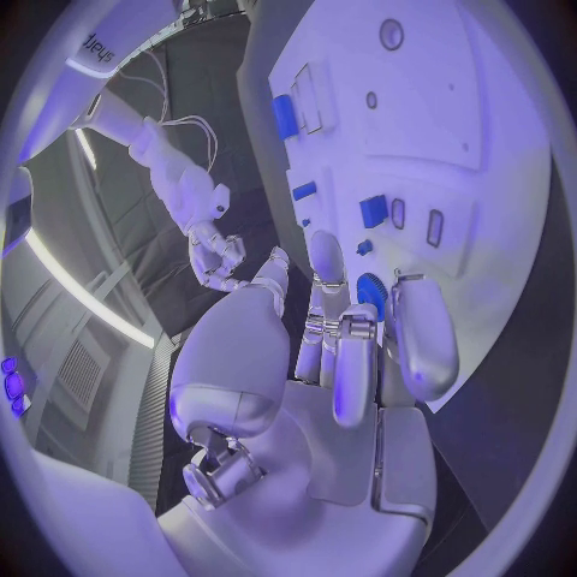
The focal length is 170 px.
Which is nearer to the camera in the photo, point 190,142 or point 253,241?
point 190,142

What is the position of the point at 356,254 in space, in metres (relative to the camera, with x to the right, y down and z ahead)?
(0.098, -0.043, 0.234)

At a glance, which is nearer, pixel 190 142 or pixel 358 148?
pixel 358 148

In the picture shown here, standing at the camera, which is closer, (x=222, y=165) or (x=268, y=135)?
(x=268, y=135)

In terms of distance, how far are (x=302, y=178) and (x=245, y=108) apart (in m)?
0.460

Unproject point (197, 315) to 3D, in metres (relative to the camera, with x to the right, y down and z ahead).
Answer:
(-0.791, 0.172, 1.247)

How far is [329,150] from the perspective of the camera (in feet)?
0.611

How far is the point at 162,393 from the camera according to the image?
1029 mm

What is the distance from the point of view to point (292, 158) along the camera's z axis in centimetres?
30.2

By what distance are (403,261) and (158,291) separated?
151.7 centimetres

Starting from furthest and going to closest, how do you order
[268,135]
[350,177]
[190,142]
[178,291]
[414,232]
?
[178,291] → [190,142] → [268,135] → [350,177] → [414,232]

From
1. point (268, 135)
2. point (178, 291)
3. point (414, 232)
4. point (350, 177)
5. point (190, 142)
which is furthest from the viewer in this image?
point (178, 291)

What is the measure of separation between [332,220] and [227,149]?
3.505ft

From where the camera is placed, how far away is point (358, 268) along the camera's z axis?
24.4cm

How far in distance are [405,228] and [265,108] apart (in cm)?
42.5

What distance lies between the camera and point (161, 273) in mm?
1043

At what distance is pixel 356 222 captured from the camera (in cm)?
20.3

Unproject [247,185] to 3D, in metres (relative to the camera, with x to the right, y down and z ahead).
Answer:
(-0.315, -0.593, 1.052)

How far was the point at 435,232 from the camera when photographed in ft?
0.309

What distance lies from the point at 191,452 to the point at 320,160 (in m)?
1.214

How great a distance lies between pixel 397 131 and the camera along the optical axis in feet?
0.291

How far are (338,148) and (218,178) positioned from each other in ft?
3.538

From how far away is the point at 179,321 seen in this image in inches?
47.90
